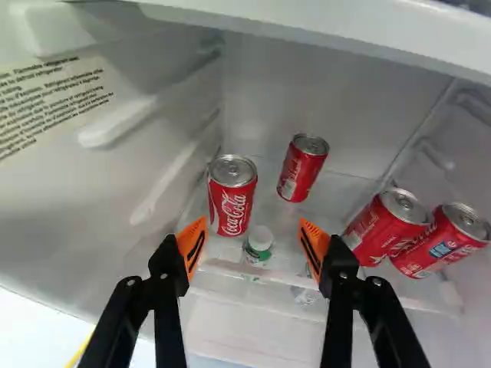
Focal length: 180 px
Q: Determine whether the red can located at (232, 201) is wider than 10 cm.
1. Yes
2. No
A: 2
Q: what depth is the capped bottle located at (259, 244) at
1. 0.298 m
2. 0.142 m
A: 1
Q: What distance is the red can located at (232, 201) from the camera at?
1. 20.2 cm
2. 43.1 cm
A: 1
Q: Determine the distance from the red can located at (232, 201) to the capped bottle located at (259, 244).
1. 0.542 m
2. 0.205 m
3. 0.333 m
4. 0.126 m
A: 4
